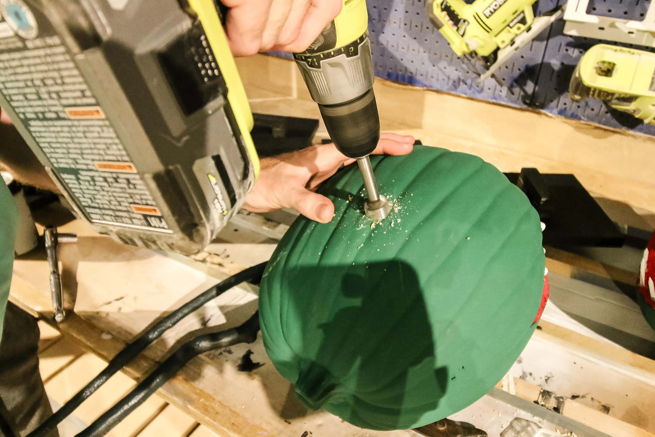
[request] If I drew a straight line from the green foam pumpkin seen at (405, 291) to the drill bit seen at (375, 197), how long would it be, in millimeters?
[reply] 87 millimeters
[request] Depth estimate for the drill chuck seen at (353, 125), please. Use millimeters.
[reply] 370 millimeters
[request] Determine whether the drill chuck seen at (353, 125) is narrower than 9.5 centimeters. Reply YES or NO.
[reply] YES
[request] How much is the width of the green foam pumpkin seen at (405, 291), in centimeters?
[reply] 24.7 centimeters
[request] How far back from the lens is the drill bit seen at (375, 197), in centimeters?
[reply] 39.1 centimeters
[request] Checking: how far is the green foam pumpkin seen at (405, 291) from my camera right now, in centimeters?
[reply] 35.5 centimeters
